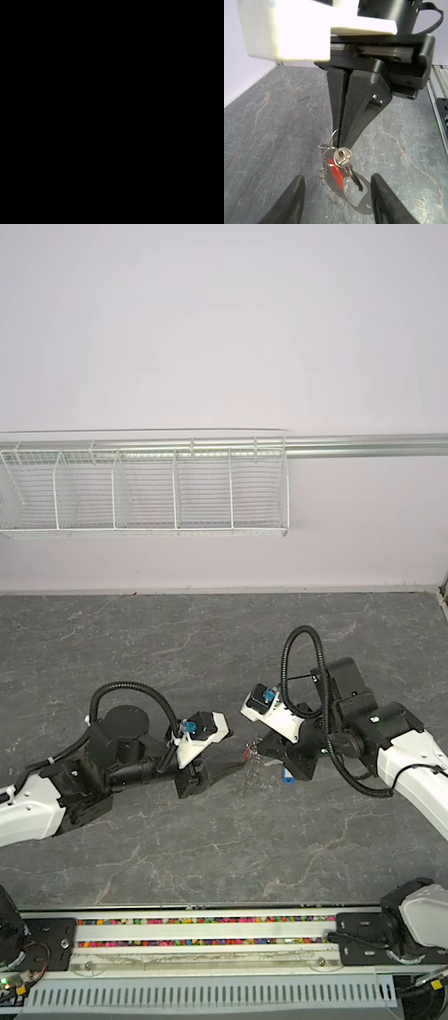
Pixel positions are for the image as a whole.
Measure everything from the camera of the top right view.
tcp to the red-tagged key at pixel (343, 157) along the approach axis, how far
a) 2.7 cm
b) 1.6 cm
a)
